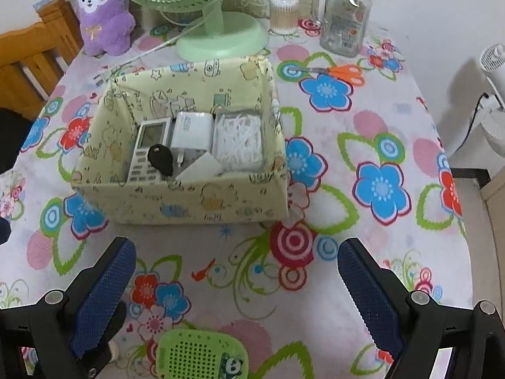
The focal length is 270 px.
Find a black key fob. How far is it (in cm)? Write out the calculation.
Location: (159, 160)
Edges: (160, 143), (160, 173)
Size in the image = 173 - 143 = 30 px
Actual size ~ 3.4 cm
Depth = focal length * actual size / size in the image = 270 * 3.4 / 30 = 30.6 cm
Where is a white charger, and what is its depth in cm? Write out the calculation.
Location: (191, 129)
Edges: (171, 138), (211, 139)
Size in the image = sqrt((211 - 171)**2 + (139 - 138)**2) = 40 px
Actual size ~ 4.9 cm
Depth = focal length * actual size / size in the image = 270 * 4.9 / 40 = 33.1 cm
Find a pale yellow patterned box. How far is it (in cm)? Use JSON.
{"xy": [185, 204], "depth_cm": 23.7}
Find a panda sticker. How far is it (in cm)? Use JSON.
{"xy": [231, 368], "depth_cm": 20.6}
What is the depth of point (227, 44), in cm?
44.0
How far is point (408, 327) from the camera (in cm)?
5.6
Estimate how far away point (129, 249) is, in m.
0.11
